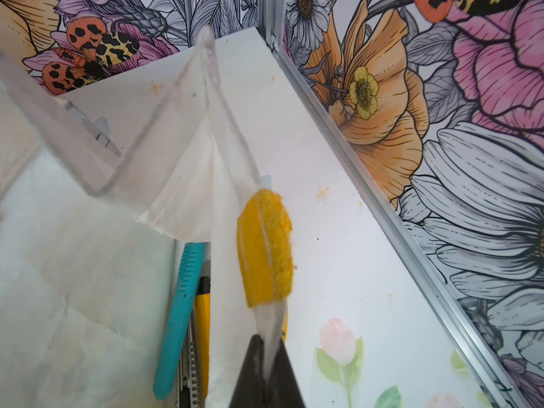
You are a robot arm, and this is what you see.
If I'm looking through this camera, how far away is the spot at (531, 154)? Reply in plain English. Looks like 0.209 m.
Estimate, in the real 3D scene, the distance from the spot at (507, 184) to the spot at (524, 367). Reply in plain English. 0.233 m or so.
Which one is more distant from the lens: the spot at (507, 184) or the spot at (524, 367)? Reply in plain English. The spot at (524, 367) is deeper.
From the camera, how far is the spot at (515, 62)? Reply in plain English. It's 0.197 m away.
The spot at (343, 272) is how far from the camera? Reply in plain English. Close to 0.299 m.
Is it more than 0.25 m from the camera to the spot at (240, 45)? Yep.
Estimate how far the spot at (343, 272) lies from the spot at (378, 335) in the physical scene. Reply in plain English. About 0.078 m apart.
